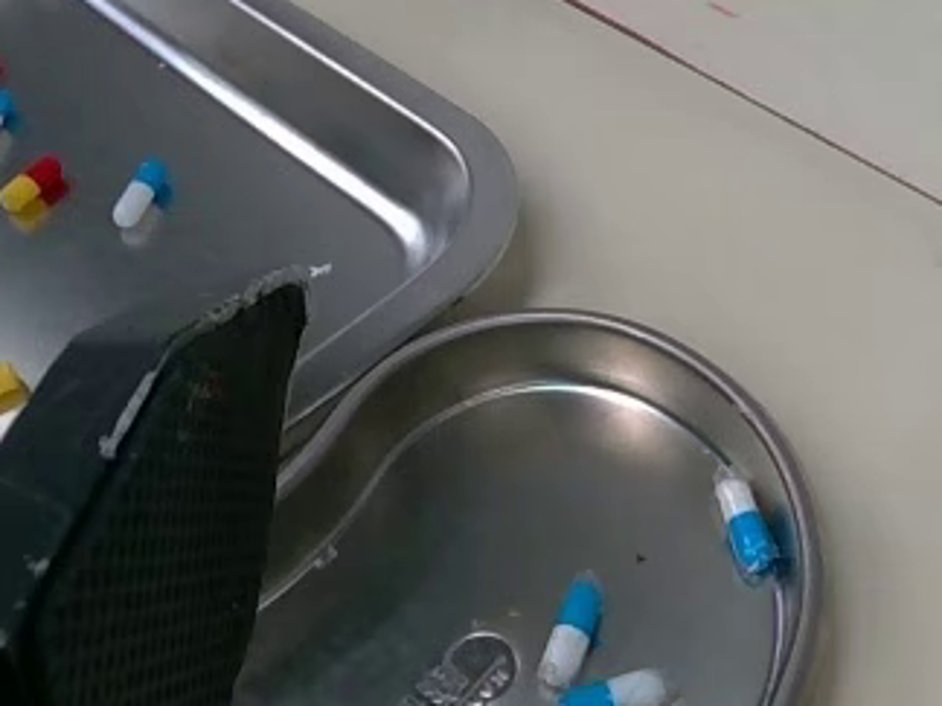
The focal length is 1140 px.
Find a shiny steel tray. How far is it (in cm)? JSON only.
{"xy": [306, 149], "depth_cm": 32.4}
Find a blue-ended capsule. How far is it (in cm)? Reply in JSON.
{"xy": [757, 556], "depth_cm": 22.1}
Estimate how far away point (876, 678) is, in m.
0.208
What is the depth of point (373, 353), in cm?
24.4
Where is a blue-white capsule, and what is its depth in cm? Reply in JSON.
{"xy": [577, 629], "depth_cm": 21.8}
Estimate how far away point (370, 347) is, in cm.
24.4
